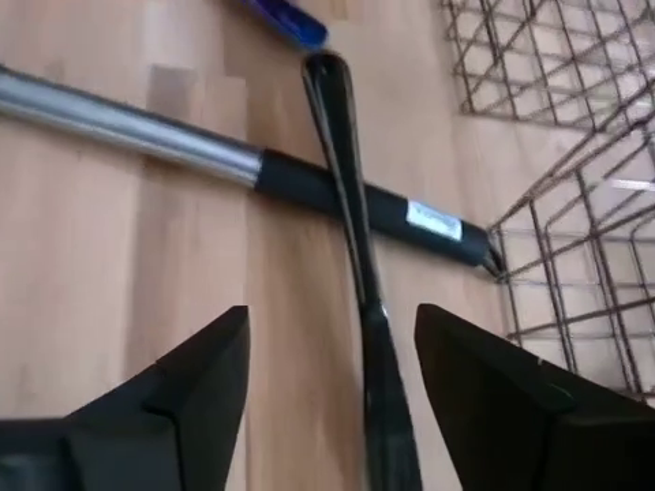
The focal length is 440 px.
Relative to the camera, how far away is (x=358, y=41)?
0.766 ft

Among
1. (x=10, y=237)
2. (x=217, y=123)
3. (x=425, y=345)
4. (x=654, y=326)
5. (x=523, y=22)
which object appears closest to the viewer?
(x=425, y=345)

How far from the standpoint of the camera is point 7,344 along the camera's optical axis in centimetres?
14.0

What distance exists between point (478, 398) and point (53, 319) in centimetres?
14.0

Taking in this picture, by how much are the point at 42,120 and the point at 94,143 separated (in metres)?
0.020

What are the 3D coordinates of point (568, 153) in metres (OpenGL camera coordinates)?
(0.135, 0.052, -0.256)

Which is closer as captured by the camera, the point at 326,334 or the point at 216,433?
the point at 216,433

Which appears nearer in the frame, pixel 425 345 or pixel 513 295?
pixel 425 345

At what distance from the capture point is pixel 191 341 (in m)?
0.082

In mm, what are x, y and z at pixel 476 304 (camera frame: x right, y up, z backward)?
(68, -27, -207)

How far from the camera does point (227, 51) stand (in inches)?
8.08

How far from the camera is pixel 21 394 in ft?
0.451

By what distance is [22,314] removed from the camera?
144 mm

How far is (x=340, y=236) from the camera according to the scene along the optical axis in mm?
194

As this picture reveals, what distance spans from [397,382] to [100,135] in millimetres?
147

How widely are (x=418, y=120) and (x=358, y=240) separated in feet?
0.294

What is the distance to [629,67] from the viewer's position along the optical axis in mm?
301

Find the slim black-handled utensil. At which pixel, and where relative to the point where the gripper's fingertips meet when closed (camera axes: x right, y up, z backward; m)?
(360, 259), offset (0.010, 0.013, -0.065)
